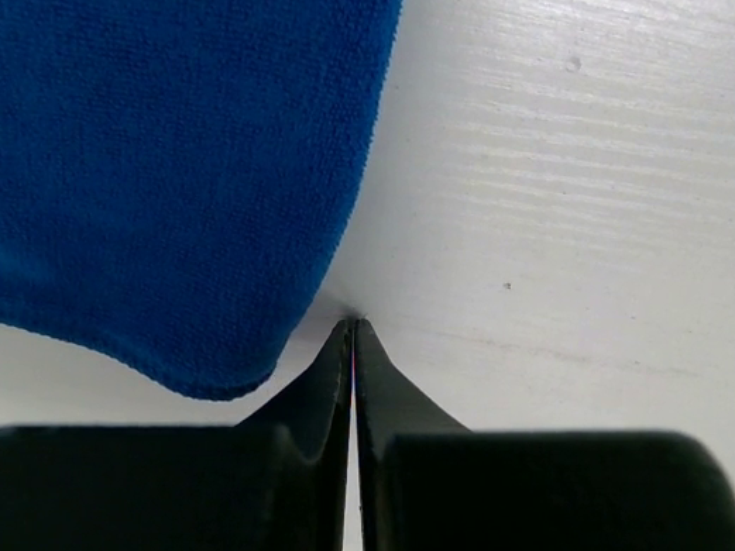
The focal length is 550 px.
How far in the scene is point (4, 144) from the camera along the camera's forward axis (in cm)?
11.7

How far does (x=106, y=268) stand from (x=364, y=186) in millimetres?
66

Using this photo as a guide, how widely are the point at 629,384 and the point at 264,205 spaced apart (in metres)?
0.117

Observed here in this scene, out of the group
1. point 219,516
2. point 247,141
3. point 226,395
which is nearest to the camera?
point 219,516

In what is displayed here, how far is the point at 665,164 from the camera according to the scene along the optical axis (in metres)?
0.119

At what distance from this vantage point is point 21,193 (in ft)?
0.402

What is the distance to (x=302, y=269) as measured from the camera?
128 mm

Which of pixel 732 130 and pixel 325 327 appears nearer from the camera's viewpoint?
pixel 732 130

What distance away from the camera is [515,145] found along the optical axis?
0.118 meters

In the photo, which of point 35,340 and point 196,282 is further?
point 35,340

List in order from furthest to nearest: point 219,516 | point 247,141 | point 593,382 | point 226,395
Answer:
1. point 593,382
2. point 226,395
3. point 247,141
4. point 219,516

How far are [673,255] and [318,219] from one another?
8.6 centimetres

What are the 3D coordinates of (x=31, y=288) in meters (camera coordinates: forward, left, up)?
(0.138, 0.086, -0.003)

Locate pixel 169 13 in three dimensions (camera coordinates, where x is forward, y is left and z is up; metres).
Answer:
(0.101, 0.037, 0.049)

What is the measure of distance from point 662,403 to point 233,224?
13.5cm

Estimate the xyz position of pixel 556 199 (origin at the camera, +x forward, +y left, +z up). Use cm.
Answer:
(12.6, -4.3, 1.7)

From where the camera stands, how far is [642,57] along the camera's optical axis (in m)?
0.106

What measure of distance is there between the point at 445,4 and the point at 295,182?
0.150 feet

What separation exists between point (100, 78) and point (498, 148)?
3.29 inches

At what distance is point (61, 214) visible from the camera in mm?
125

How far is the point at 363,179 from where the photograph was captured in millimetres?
125

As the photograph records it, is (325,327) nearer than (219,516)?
No

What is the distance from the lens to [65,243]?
0.129 m
